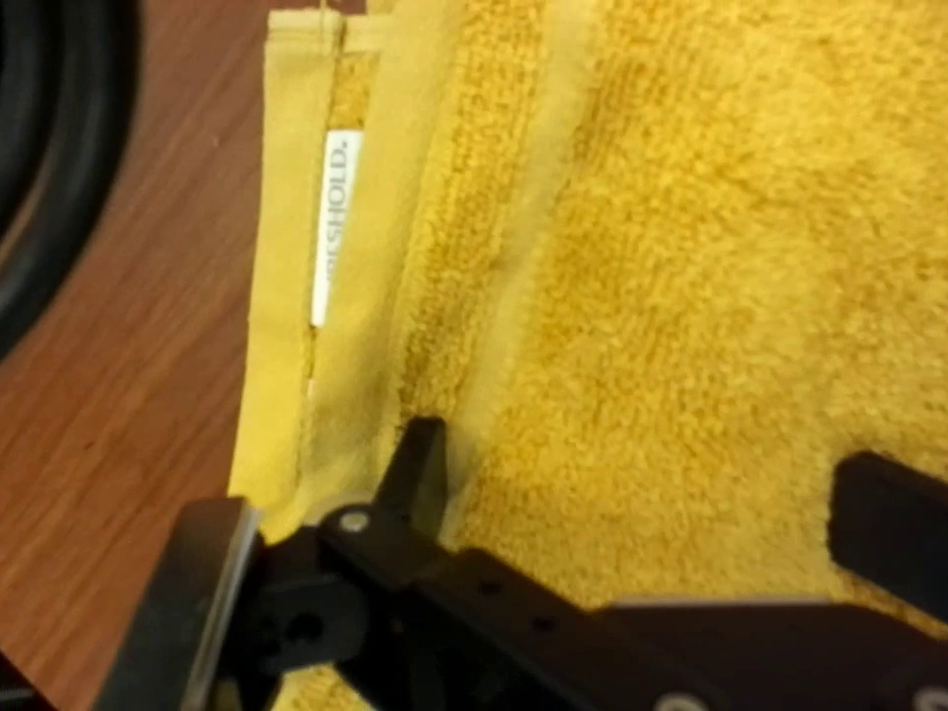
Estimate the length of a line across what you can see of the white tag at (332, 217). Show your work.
Actual span ~ 4.6 cm
Edge pixels: (317, 328), (345, 130)
Span in pixels = sqrt((345 - 317)**2 + (328 - 130)**2) = 200 px
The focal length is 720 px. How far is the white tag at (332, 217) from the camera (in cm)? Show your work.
Distance from the camera = focal length * actual span / span in pixels = 720 * 4.6 / 200 = 16.6 cm
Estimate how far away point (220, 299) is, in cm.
18.6
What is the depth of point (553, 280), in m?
0.154
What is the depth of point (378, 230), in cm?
16.0
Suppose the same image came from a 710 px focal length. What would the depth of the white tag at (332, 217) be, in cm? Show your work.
Distance from the camera = focal length * actual span / span in pixels = 710 * 4.6 / 200 = 16.3 cm
